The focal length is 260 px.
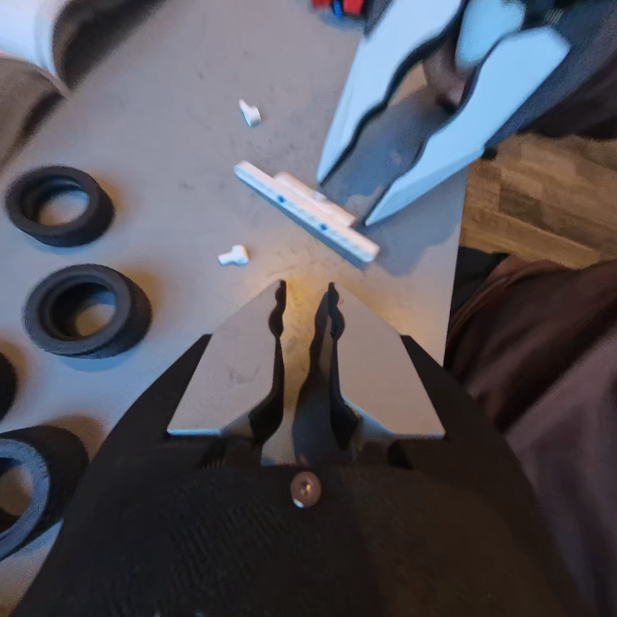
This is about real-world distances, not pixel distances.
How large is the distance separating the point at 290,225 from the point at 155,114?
116mm

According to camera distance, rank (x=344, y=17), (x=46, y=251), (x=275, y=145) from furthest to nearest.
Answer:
(x=344, y=17) > (x=275, y=145) > (x=46, y=251)

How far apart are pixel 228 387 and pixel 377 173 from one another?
0.597 feet

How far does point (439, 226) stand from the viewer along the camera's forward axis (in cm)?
18.6

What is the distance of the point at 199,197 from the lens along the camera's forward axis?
0.161 m

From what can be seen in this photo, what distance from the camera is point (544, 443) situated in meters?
0.162

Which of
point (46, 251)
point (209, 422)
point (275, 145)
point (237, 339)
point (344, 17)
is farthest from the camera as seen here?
point (344, 17)

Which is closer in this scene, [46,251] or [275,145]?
[46,251]

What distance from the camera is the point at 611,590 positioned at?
136 millimetres

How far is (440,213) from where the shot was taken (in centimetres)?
18.9

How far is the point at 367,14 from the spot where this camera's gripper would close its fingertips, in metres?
0.252

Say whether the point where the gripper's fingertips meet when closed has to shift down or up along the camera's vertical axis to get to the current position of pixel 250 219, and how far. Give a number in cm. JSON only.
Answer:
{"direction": "up", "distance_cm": 4.1}

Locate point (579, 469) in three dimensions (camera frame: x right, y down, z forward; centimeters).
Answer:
(15.7, 9.4, 15.0)

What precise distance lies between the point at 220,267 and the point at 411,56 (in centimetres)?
14.1

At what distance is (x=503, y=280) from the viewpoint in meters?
0.285

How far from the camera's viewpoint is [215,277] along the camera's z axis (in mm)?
150

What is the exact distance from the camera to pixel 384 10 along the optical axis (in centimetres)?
11.5

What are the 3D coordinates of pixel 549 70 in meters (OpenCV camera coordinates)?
(0.100, -0.099, 0.107)

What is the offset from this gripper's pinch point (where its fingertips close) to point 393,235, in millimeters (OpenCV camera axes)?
(59, -35, 26)

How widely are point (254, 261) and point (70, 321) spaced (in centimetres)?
9.7

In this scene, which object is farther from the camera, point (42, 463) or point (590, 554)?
point (590, 554)

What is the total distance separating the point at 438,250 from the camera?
0.181m

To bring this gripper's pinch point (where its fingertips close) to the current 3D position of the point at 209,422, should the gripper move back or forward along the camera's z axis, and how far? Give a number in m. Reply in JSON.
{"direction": "back", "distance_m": 0.087}

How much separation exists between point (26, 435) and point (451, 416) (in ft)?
0.508

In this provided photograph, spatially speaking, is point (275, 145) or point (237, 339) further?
point (275, 145)

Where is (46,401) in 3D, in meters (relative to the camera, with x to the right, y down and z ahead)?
(-0.124, 0.044, 0.122)

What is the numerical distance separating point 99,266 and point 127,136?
10.0cm
